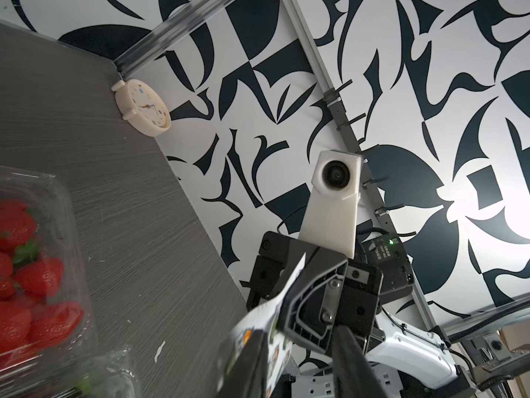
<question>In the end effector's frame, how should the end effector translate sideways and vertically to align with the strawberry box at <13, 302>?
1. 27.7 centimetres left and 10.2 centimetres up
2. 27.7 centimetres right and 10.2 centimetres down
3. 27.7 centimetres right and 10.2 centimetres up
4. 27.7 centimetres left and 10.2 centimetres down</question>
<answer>4</answer>
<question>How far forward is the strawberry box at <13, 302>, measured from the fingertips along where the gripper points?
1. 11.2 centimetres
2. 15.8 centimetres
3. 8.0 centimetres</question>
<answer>1</answer>
